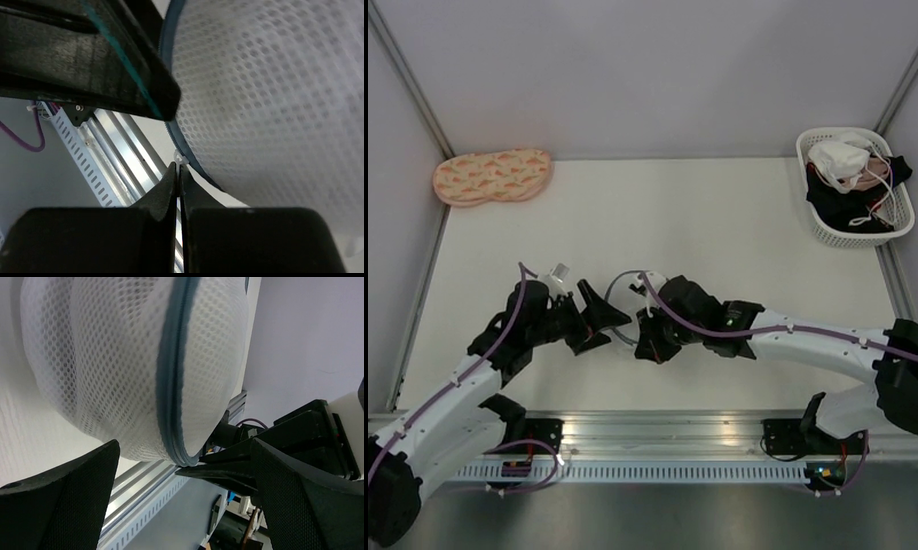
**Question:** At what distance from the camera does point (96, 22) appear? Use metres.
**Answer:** 0.062 m.

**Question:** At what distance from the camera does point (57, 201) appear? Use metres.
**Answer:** 0.401 m.

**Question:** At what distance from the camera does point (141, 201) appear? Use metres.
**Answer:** 0.086 m.

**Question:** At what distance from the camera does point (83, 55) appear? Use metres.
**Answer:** 0.066 m.

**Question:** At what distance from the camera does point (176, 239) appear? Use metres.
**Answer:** 0.092 m.

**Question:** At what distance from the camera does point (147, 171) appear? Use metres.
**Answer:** 0.298 m.

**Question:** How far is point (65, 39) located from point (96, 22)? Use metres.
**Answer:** 0.011 m.

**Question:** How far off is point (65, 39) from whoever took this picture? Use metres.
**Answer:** 0.064 m.

